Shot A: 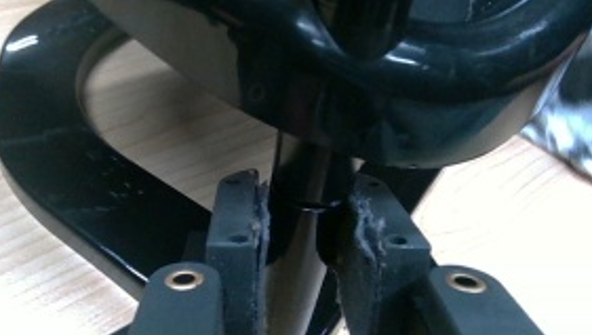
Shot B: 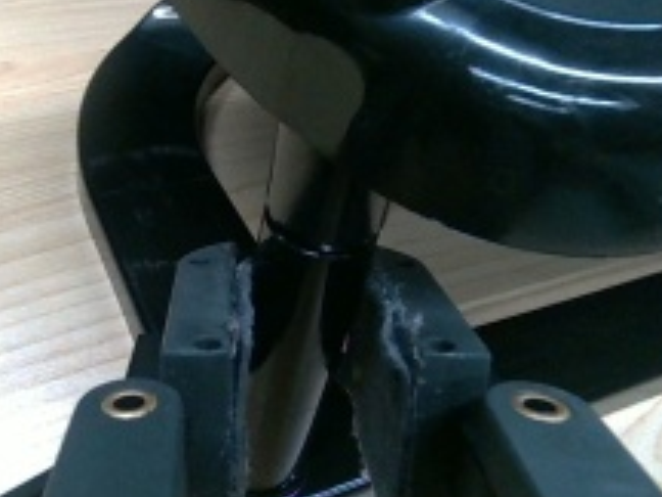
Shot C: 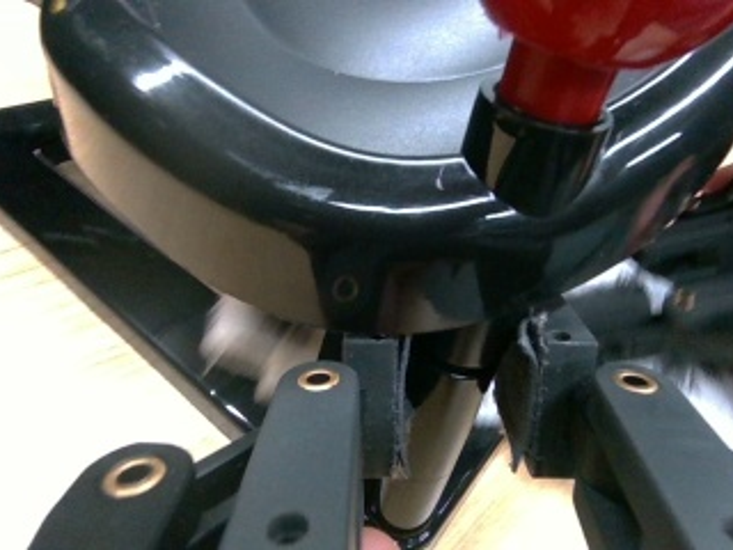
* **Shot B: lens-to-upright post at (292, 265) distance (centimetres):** 9.0
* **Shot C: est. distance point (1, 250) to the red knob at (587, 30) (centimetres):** 22.8
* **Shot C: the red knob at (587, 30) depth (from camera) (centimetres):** 4.6
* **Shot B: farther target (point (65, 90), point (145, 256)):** point (65, 90)
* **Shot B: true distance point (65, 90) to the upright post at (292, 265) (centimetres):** 18.4
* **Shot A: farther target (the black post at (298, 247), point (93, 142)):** point (93, 142)
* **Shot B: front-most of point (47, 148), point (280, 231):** point (280, 231)
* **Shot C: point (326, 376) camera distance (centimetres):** 7.4
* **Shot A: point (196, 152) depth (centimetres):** 20.5
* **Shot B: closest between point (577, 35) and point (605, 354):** point (577, 35)
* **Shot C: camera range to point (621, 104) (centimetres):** 6.4
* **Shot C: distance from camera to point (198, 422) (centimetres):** 15.3
